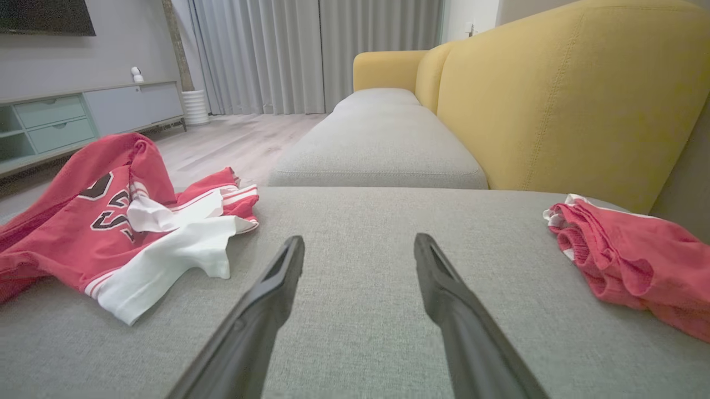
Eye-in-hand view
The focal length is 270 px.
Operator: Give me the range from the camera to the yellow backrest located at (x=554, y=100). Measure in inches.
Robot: 19.4 inches
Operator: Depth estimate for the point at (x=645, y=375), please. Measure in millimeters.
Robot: 175 millimeters
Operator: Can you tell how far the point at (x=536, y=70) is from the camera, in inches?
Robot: 20.3 inches
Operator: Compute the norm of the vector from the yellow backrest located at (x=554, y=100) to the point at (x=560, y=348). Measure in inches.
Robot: 19.2 inches
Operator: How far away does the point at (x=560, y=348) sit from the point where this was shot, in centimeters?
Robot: 19.3 centimeters
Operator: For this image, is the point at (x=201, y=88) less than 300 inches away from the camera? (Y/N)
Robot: Y
